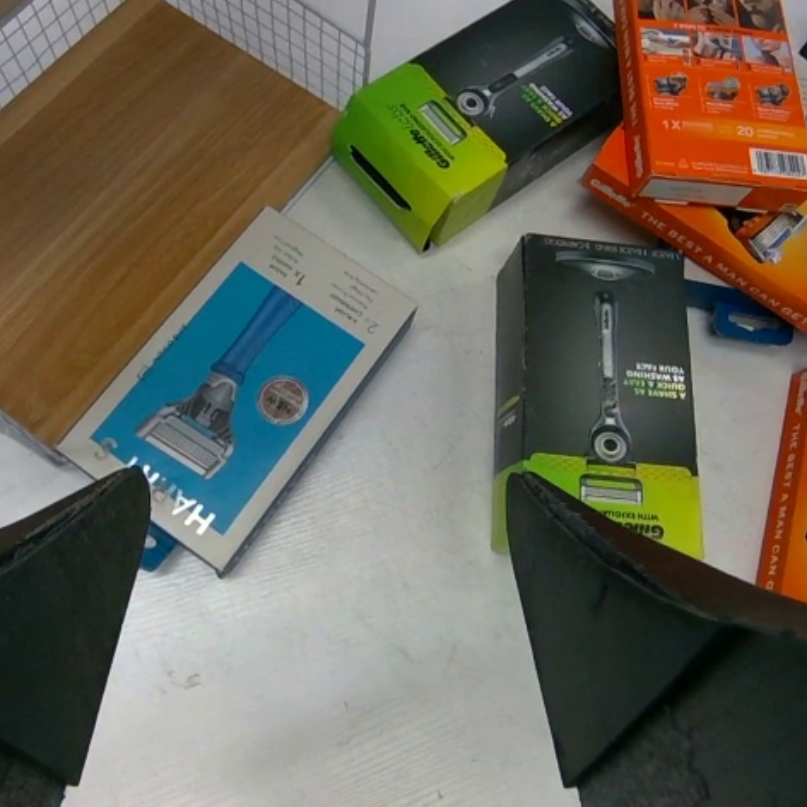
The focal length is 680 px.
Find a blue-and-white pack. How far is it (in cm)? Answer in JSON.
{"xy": [228, 400], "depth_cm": 37.0}
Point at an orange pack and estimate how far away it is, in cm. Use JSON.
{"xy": [710, 89], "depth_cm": 39.4}
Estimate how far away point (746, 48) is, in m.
0.407
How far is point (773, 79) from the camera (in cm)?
40.0
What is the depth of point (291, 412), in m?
0.370
